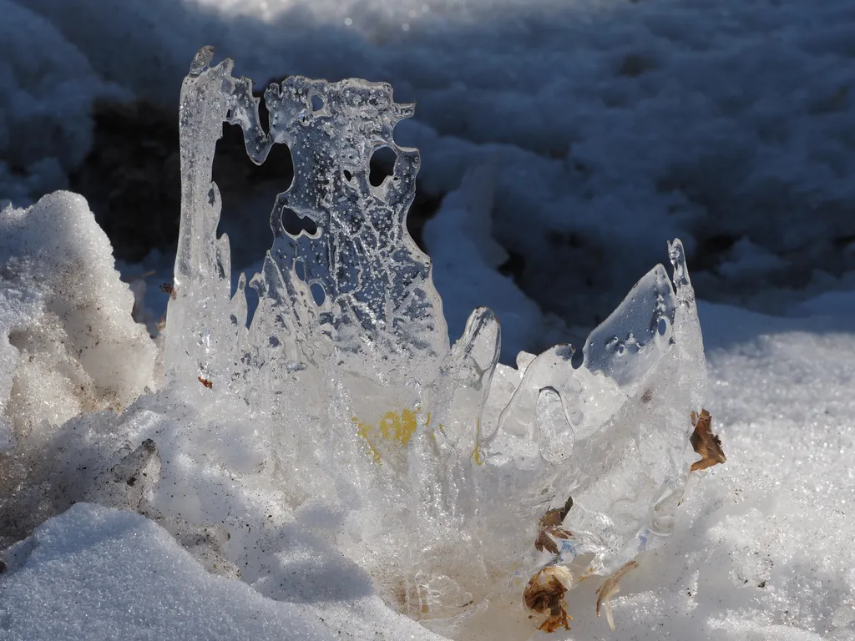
Q: Depth reading at the curled leaf at pixel 548,597? Answer in millimeters. Use a full sentence.
A: The distance between the lens and the curled leaf at pixel 548,597 is 324 millimeters.
Q: Given the point at 807,423 and the point at 240,528, return the one closer to the camera. Use a full sentence.
A: Between the point at 807,423 and the point at 240,528, the one more in the foreground is the point at 240,528.
Q: Please give distance of the dry brown leaf at pixel 705,441 from the curled leaf at pixel 548,597. Answer in millimeters. Use a full sentence.
A: The curled leaf at pixel 548,597 lies at a distance from the dry brown leaf at pixel 705,441 of about 54 millimeters.
Q: The dry brown leaf at pixel 705,441 is how far from the camera? Answer in millimeters. Use a full sentence.
A: The distance from the camera to the dry brown leaf at pixel 705,441 is 340 millimeters.
Q: How far is the point at 233,520 from me, looking through this camera? Answer in millimeters. Use a full sentence.
A: Measured from the camera, the point at 233,520 is 321 millimeters away.
Q: Camera distance of the point at 854,488? Answer in millimeters. Use a full sentence.
A: Seen from the camera, the point at 854,488 lies at a depth of 388 millimeters.
Q: How far is the point at 233,520 away from the point at 240,528? Answer in millimeters. Use a full sentence.
A: From the point at 233,520 to the point at 240,528 it is 3 millimeters.
